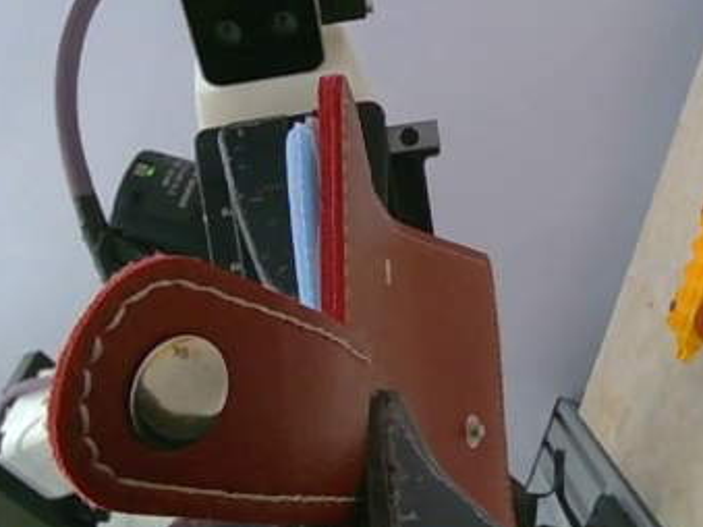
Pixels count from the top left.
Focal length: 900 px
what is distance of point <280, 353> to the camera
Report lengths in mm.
Around 96 mm.
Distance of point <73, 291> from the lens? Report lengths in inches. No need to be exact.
Around 33 in.
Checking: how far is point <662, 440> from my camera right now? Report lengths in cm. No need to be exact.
Around 59 cm.
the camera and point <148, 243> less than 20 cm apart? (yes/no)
No.
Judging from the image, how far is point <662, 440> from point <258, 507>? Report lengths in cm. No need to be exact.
Around 55 cm.
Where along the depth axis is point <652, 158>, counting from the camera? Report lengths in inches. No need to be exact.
Around 32 in.
